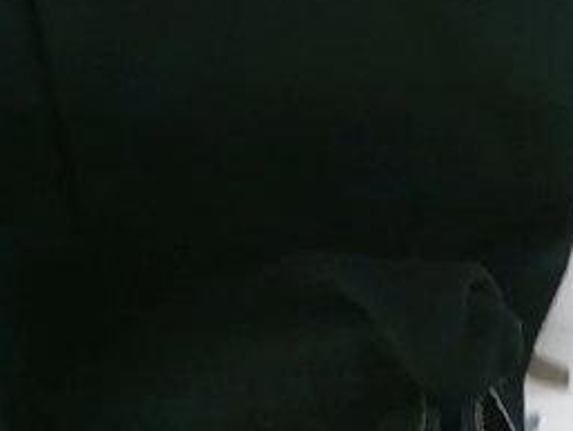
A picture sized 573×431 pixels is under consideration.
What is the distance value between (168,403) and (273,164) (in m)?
0.058

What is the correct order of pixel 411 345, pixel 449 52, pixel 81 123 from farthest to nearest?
pixel 81 123 → pixel 449 52 → pixel 411 345

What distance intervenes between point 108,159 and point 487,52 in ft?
0.282

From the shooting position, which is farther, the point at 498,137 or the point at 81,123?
the point at 81,123

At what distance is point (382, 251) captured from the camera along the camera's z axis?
191 mm

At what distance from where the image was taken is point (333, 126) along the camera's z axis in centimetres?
18.5

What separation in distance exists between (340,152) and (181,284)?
5.0 cm

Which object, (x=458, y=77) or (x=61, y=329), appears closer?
(x=458, y=77)

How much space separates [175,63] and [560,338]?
106 millimetres

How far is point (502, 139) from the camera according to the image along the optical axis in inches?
6.92

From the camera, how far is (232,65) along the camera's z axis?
0.610ft

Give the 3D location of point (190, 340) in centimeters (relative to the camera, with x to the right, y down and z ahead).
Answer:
(-2.1, 2.8, 20.0)

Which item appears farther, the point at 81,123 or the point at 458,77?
the point at 81,123

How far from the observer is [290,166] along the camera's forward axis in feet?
0.627

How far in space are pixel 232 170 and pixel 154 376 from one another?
0.050m

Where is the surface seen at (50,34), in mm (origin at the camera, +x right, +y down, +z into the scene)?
(-47, -36, 195)

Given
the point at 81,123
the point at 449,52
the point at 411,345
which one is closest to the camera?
the point at 411,345

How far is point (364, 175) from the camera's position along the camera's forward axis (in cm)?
18.8

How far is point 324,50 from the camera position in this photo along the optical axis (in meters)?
0.179

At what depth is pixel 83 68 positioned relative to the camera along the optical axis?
0.643 ft

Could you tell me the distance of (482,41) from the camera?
0.169m

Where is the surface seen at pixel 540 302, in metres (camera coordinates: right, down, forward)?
(0.056, 0.019, 0.188)

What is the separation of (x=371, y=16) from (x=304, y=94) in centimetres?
2.1
